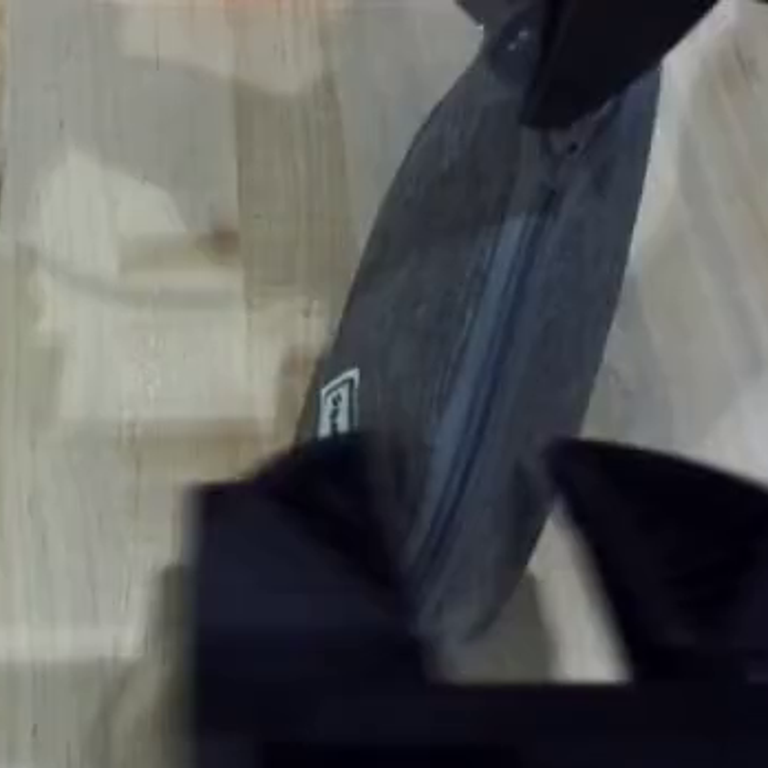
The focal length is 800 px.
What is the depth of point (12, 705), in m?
0.237
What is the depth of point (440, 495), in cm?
18.5
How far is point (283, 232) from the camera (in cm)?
31.2
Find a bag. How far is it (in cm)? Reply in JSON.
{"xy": [457, 365], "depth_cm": 19.2}
